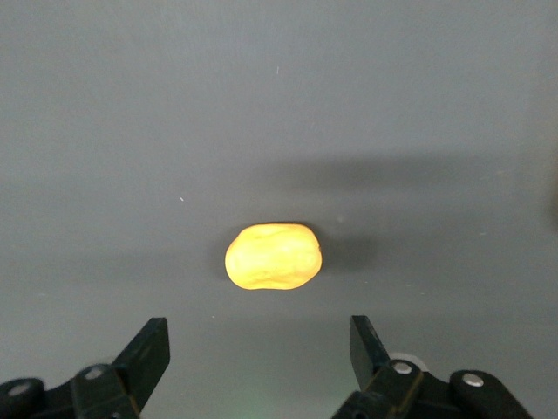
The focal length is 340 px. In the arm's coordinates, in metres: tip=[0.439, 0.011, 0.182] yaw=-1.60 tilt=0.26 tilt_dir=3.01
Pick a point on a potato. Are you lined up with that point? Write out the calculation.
Potato: at (273, 256)
Going straight down, the gripper lands at: (276, 211)
Offset right in the image ≈ 0.000 m
Offset up in the image ≈ -0.024 m
Image right, in the arm's axes = (cos(yaw), sin(yaw)) = (cos(-1.60), sin(-1.60)) = (-0.029, -1.000)
Image up, in the arm's axes = (-sin(yaw), cos(yaw)) = (1.000, -0.029)
Move = offset right · image right + offset up · image up = 0.000 · (-0.029, -1.000) + (-0.024) · (1.000, -0.029) = (-0.024, 0.001) m
New position = tip + move = (0.439, 0.011) + (-0.024, 0.001) = (0.415, 0.012) m
Length of the move = √((-0.024)² + 0.001²) = 0.024 m
Lined up (within 0.02 m)? 0.024 ≥ 0.02, so no
